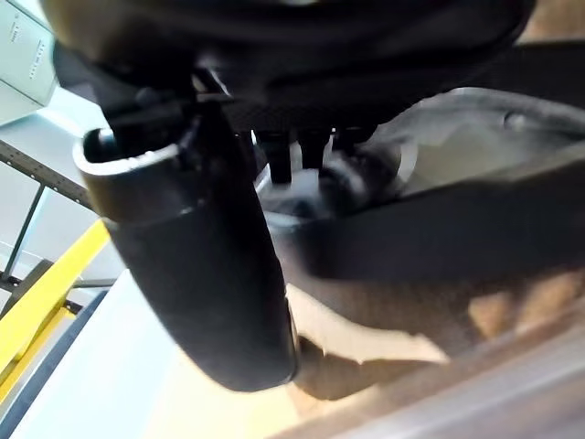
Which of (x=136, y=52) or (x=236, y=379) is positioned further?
(x=236, y=379)

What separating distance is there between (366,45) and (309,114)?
0.067 feet

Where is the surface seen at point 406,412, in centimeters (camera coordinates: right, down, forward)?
(3.6, 5.7, 8.6)

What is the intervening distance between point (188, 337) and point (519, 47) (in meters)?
0.12

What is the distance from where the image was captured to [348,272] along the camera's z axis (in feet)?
0.32

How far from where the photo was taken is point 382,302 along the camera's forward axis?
109 millimetres

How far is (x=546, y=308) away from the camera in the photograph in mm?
79

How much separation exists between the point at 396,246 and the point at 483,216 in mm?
23

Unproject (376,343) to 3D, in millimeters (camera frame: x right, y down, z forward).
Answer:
(32, 44, 105)

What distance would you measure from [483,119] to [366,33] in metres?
0.07

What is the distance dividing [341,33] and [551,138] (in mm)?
74

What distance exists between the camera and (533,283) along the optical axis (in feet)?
0.27

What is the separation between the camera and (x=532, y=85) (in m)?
0.07

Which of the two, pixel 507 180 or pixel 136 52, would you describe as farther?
pixel 507 180

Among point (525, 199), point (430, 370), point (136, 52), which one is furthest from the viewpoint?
point (430, 370)

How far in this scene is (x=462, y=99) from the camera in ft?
0.30

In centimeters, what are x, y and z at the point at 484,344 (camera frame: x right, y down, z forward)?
(5.8, 3.5, 8.3)

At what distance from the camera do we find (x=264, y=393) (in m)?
0.13

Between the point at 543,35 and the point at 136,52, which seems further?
the point at 543,35

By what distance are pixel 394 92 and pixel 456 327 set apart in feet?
0.26

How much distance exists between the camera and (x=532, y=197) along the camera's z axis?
0.07 m

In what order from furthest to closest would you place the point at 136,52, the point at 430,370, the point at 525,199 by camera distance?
1. the point at 430,370
2. the point at 525,199
3. the point at 136,52

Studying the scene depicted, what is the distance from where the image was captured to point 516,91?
3.09 inches
